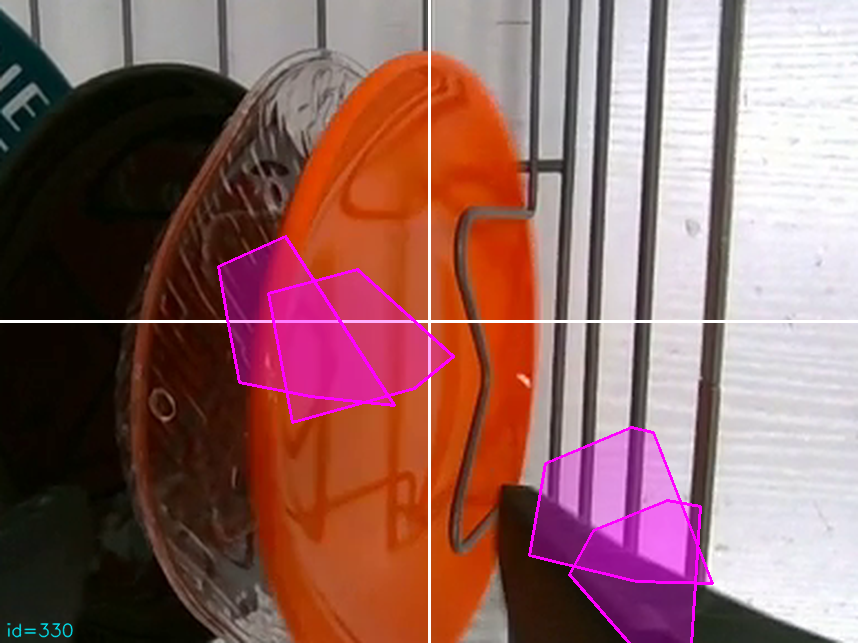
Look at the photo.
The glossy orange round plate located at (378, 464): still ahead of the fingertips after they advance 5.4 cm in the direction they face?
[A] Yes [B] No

[B] No

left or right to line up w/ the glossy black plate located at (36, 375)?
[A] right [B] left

[B] left

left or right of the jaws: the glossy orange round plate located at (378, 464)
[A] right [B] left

[A] right

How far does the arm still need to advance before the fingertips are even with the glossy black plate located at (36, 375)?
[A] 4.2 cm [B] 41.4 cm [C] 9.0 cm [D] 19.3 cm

[A] 4.2 cm

